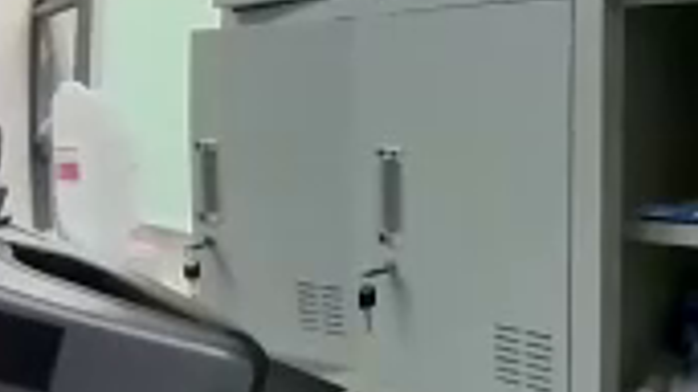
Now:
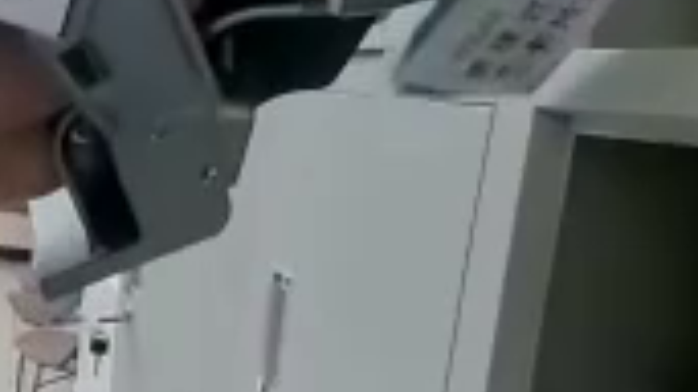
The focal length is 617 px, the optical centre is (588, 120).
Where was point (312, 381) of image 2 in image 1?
[441, 213]
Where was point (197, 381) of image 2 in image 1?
[305, 266]
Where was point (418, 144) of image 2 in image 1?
[512, 29]
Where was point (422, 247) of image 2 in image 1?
[531, 91]
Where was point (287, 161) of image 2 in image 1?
[374, 68]
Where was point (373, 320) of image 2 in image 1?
[496, 150]
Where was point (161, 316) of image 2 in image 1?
[251, 227]
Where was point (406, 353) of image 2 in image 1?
[530, 160]
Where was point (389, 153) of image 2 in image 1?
[486, 39]
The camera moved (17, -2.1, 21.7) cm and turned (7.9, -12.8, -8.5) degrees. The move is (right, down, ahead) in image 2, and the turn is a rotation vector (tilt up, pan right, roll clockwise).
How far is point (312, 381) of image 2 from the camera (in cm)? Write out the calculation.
Match in image 1: (441, 213)
Lens distortion: too large to triangulate
Depth ~ 40.9 cm
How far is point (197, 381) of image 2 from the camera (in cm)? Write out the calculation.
Match in image 1: (305, 266)
Lens distortion: too large to triangulate
Depth ~ 53.7 cm
